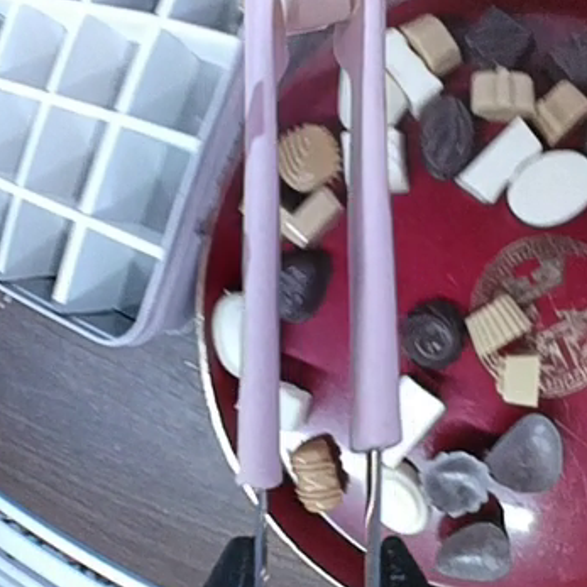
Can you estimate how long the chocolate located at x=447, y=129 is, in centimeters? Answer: Estimated 3.6 cm.
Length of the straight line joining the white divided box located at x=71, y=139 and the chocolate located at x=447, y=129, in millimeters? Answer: My estimate is 179 mm.
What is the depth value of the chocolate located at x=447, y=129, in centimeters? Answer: Roughly 22.9 cm from the viewpoint.
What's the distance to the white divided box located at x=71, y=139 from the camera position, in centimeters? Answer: Approximately 26.6 cm.
